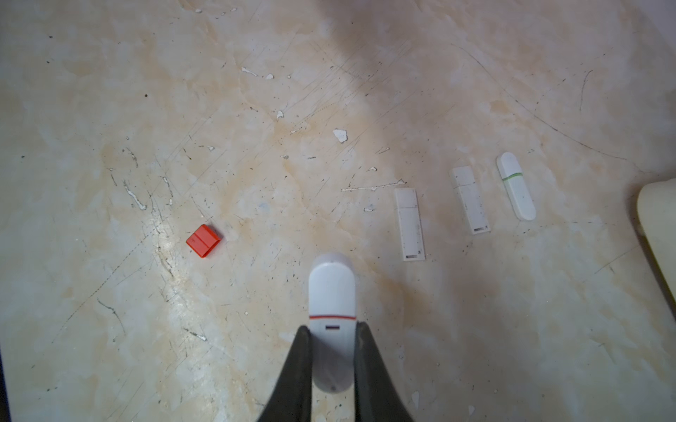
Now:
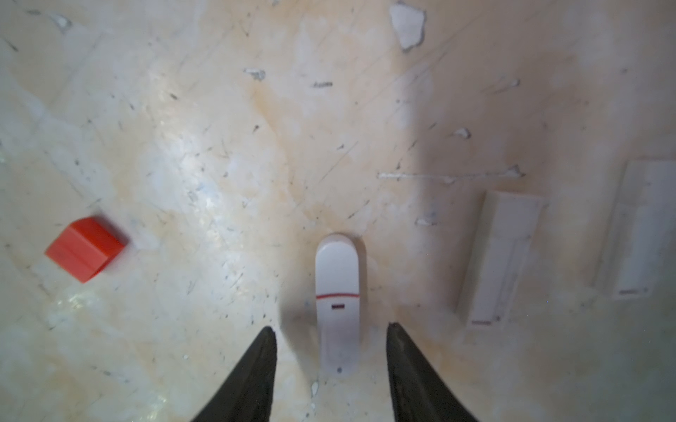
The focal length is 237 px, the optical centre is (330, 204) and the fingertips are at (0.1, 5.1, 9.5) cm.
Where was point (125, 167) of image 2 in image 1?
[227, 199]
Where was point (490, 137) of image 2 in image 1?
[385, 169]
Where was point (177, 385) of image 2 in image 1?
[239, 338]
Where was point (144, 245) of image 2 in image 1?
[230, 238]
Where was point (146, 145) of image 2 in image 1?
[237, 189]
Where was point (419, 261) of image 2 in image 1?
[371, 230]
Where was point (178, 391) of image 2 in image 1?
[239, 343]
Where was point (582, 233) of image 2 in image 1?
[445, 206]
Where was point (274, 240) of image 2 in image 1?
[296, 227]
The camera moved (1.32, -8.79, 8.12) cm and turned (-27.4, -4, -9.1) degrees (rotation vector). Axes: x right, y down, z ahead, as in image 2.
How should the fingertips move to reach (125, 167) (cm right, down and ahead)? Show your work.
Match in image 1: (227, 199)
Lens distortion: small
Corrected for the turn = (227, 199) rotated by (27.4, 4, 9.1) degrees = (244, 59)
Shift in x = 244 - 125 = 119 px
Pixels from centre = 244 - 330 = -86 px
Depth = (focal length * move right - pixels from centre * move ahead) / shift = (237 * 1.32 - (-86) * 8.12) / 119 = (312.84 - (-698.32)) / 119 = 1011.16 / 119 = 8.5 cm
Right of the camera = (x - centre x) * depth / focal length = (125 - 330) * 8.5 / 237 = -7.4 cm
Down from the camera = (y - centre y) * depth / focal length = (167 - 204) * 8.5 / 237 = -1.3 cm
From the fingertips = (right, down, depth) - fingertips = (-7.4, -1.3, 8.5) - (0.1, 5.1, 9.5) = (-7.5, -6.4, -1.0) cm
If I closed now, would that point be between the fingertips? no
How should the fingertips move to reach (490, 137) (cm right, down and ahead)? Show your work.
Match in image 1: (385, 169)
Lens distortion: small
Corrected for the turn = (385, 169) rotated by (27.4, 4, 9.1) degrees = (433, 45)
Shift in y = 45 - 137 = -92 px
Pixels from centre = 45 - 204 = -159 px
Depth = (focal length * move down - pixels from centre * move ahead) / shift = (237 * (-8.79) - (-159) * 8.12) / (-92) = (-2083.23 - (-1291.08)) / (-92) = -792.15 / (-92) = 8.6 cm
Right of the camera = (x - centre x) * depth / focal length = (490 - 330) * 8.6 / 237 = 5.8 cm
Down from the camera = (y - centre y) * depth / focal length = (137 - 204) * 8.6 / 237 = -2.4 cm
From the fingertips = (right, down, depth) - fingertips = (5.8, -2.4, 8.6) - (0.1, 5.1, 9.5) = (5.7, -7.5, -0.9) cm
If I closed now, would that point be between the fingertips? no
